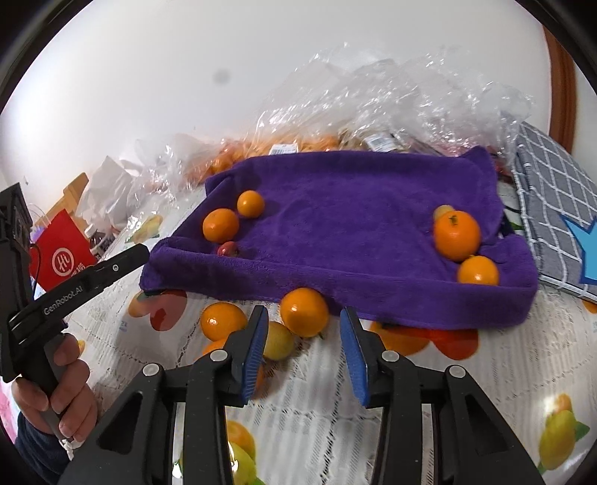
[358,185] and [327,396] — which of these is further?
[358,185]

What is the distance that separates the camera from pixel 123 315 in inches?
7.59

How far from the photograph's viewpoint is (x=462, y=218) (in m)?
0.148

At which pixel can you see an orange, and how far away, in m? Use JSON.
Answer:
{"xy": [304, 312], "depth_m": 0.138}

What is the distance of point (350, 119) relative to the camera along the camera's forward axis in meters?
0.328

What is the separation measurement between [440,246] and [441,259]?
0.036 feet

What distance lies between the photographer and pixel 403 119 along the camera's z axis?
281 millimetres

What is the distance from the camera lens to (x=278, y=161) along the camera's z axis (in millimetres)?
311

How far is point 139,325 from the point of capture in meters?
0.181

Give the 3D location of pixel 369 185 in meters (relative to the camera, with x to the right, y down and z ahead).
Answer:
(0.082, -0.084, 0.266)

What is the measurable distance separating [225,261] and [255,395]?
0.332 feet

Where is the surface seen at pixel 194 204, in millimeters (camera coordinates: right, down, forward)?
(-175, -79, 336)

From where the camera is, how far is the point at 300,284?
0.153 meters

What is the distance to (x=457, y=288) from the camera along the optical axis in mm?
115

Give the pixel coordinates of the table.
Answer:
(505, 385)

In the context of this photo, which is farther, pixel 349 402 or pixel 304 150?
pixel 304 150

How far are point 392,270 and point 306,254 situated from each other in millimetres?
76

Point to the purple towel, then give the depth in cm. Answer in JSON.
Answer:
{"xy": [347, 224], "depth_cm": 22.3}

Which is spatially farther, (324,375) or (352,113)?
(352,113)

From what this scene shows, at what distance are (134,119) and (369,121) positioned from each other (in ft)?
1.989
